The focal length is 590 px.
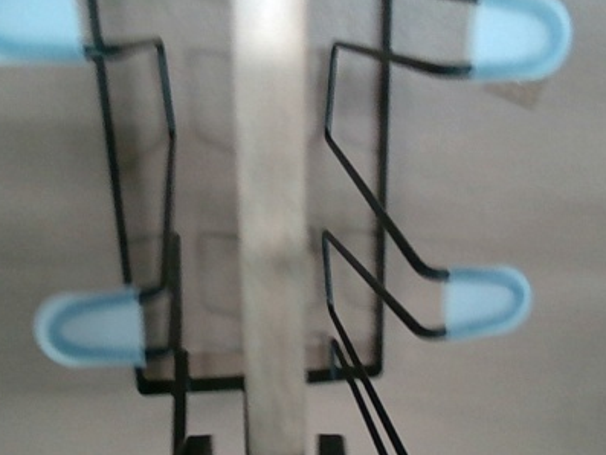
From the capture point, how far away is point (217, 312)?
0.31 meters

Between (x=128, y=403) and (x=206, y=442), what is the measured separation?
190 millimetres

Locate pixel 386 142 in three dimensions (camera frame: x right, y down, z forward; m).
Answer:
(0.042, -0.042, 0.295)

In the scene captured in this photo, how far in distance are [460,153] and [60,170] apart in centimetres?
19.7

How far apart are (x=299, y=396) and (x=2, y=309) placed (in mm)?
223

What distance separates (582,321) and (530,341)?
0.03 metres

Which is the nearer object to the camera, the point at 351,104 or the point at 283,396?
the point at 283,396

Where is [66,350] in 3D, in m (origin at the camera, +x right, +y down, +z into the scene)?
(-0.080, 0.042, 0.199)

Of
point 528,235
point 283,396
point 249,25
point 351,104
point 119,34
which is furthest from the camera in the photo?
point 528,235

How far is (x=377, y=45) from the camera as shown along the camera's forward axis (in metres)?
0.28

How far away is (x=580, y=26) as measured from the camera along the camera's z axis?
0.945ft

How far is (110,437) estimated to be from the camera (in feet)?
1.09

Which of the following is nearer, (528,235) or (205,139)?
(205,139)

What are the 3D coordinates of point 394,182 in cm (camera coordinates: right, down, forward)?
(4.6, -2.3, 30.1)

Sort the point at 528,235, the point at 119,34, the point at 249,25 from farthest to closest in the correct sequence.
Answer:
the point at 528,235 → the point at 119,34 → the point at 249,25

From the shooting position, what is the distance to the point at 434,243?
315 mm

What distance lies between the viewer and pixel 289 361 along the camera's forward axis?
0.14 metres

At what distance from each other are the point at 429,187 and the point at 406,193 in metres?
0.01

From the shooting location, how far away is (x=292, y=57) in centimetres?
12.0

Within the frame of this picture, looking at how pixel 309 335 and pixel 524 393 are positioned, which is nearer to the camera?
pixel 309 335

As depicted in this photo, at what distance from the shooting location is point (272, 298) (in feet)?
0.43

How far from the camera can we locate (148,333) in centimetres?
31.3

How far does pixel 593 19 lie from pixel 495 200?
0.322 feet
